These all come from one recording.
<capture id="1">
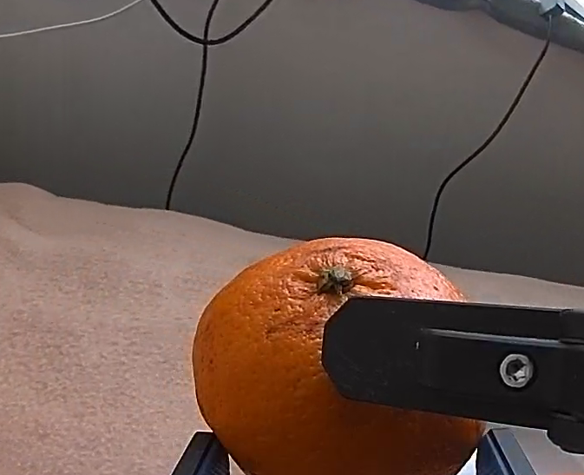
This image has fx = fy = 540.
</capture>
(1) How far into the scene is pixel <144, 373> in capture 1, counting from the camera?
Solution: Roughly 227mm.
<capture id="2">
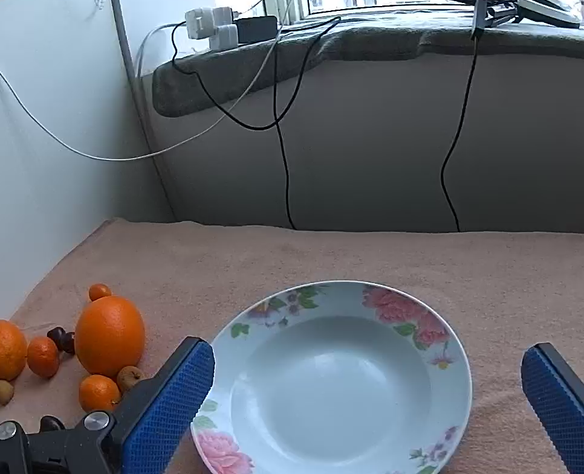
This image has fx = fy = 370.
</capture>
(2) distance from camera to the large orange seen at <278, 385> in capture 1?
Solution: Roughly 104mm.
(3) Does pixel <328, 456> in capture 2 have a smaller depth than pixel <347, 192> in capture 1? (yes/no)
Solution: Yes.
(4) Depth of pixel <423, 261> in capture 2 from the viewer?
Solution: Roughly 329mm.
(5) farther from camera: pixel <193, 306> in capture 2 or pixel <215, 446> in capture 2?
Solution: Pixel <193, 306> in capture 2.
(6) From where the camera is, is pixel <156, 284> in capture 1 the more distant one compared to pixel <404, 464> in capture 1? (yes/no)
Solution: Yes.
